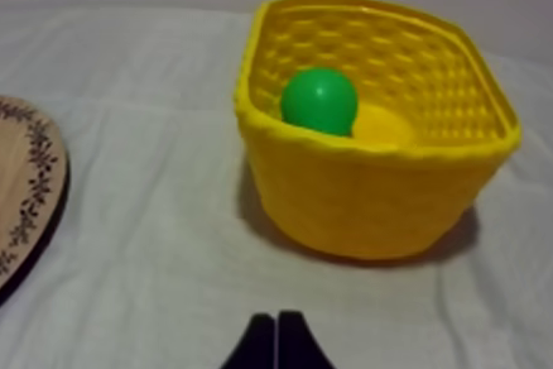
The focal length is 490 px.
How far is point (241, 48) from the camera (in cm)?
53.2
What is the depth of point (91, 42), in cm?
52.2
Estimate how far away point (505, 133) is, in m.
0.295
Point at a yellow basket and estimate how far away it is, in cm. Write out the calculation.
Position in the image: (362, 204)
Opposite edges: (234, 101), (504, 161)
Apparent size = sqrt((504 - 234)^2 + (161 - 101)^2) = 277 px
True size ≈ 16.4 cm
Depth = focal length * true size / apparent size = 490 * 16.4 / 277 = 29.0 cm
